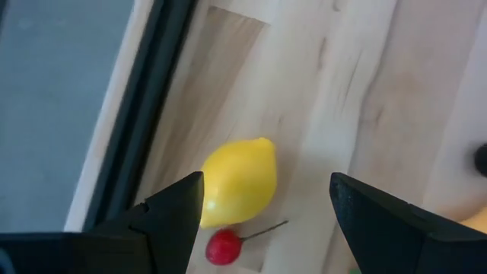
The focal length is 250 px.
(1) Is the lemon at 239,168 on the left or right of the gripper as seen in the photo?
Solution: Left.
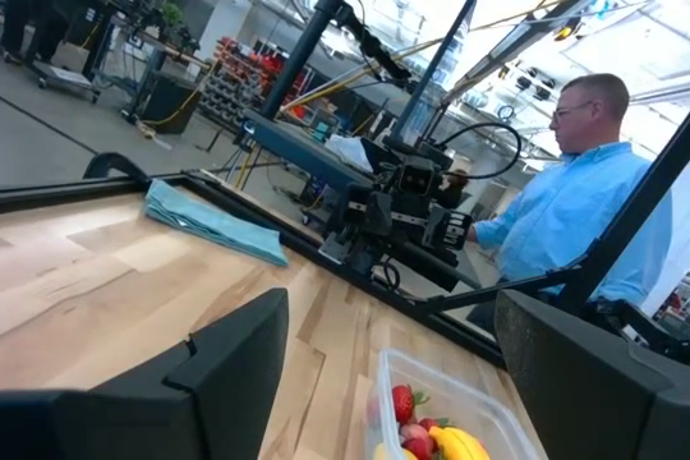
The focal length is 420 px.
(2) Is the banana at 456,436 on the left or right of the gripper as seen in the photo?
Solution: Right.
